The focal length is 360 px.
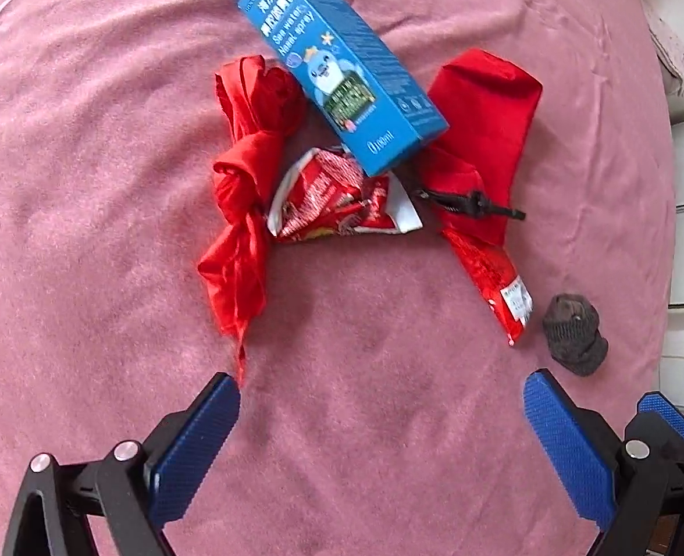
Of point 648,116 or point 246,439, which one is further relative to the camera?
point 648,116

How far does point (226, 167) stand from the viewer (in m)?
0.18

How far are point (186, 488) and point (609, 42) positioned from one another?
0.84 m

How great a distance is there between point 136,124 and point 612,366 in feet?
1.73

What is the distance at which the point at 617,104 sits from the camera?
396 millimetres

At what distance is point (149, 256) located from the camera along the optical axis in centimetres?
19.0

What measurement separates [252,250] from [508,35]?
1.230ft

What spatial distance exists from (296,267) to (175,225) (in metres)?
0.08

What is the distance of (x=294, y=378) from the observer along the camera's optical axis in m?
0.22

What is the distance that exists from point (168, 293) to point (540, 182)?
330 mm

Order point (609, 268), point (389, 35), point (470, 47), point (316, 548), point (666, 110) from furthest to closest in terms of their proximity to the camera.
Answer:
1. point (666, 110)
2. point (609, 268)
3. point (470, 47)
4. point (389, 35)
5. point (316, 548)

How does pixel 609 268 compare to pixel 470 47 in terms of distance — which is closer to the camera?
pixel 470 47

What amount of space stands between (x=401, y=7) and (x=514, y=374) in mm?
355

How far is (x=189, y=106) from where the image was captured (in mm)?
202

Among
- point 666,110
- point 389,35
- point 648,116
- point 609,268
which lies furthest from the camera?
point 666,110

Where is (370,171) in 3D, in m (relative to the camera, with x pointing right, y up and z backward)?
(0.017, 0.065, -0.212)

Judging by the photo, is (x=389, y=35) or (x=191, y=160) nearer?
(x=191, y=160)

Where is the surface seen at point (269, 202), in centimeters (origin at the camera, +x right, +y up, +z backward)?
(-4.3, 4.4, -20.4)

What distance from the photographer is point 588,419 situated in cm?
7.3

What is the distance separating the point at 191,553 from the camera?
0.18m

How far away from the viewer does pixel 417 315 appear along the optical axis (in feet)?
0.81

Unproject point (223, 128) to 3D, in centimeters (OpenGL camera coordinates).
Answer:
(-7.9, 9.6, -21.1)

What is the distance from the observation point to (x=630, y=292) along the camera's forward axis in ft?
1.18
